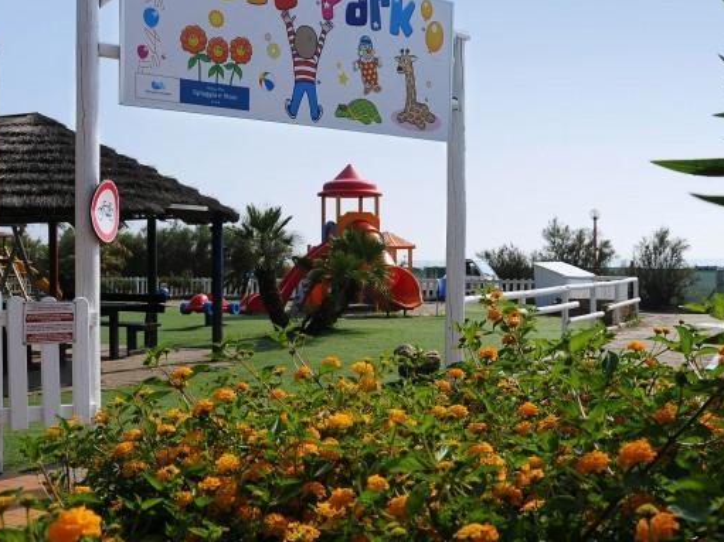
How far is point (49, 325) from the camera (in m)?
5.465
